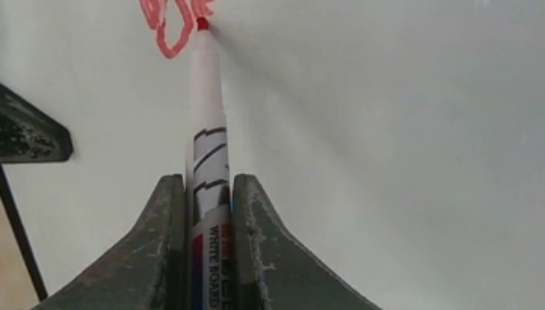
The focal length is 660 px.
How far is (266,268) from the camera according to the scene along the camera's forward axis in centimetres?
9.0

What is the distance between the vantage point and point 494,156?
7.28 inches

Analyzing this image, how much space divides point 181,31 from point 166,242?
0.097 m

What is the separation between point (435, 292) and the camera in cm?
23.1

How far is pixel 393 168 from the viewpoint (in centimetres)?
19.7

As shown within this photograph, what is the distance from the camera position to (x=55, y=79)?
0.207m

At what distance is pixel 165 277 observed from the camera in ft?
0.282

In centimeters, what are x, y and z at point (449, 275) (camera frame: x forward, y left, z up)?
(22.3, -5.8, -3.9)

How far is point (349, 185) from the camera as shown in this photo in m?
0.206

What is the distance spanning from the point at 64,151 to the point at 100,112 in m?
0.023

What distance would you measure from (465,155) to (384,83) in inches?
1.27

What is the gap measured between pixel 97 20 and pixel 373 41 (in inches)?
3.16

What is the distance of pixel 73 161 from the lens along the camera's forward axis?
0.754 feet

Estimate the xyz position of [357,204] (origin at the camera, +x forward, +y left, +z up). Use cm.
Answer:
(21.0, -2.6, -1.5)

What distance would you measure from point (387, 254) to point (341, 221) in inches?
0.77

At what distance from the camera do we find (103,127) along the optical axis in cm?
21.5

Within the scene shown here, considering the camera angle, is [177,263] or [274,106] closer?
[177,263]

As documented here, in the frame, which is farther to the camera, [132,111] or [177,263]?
[132,111]

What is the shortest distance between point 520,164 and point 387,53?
50 mm

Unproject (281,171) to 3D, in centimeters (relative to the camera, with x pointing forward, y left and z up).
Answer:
(20.8, -0.2, -0.5)
